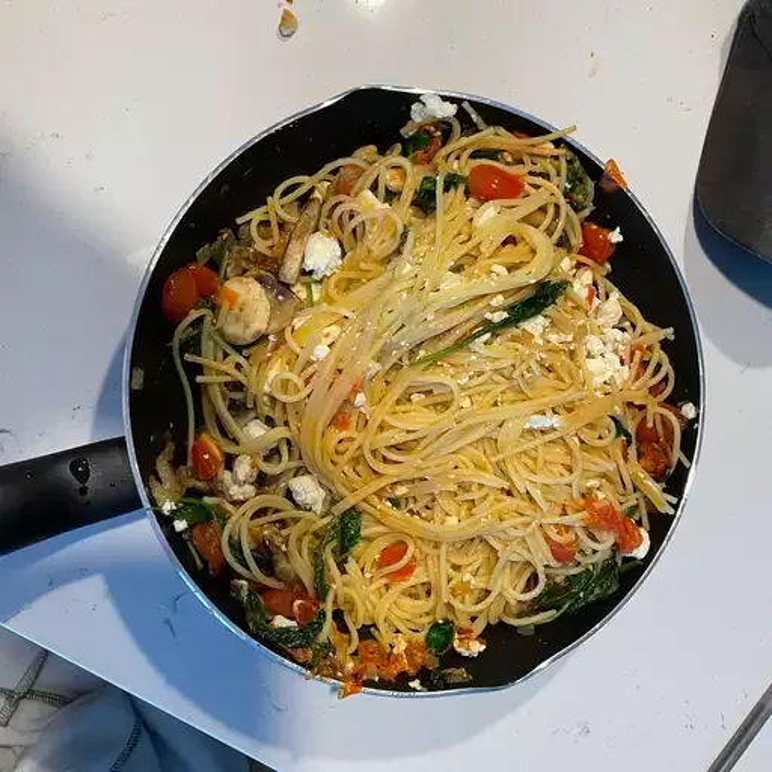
Along the viewing direction, how far away is the spot at (320, 156)?
(1) 143.3 centimetres (2) 312.7 centimetres (3) 65.6 centimetres (4) 30.1 centimetres

3

Quick check: how far is the scattered cheese crumb seen at (431, 109) from the spinach leaf seen at (511, 318)?
(1) 22.1 centimetres (2) 47.2 centimetres (3) 10.3 centimetres

3

Tell me the distance from the camera to the white cheese crumble seen at (321, 255).
(1) 127.7 centimetres (2) 62.9 centimetres (3) 258.9 centimetres

2

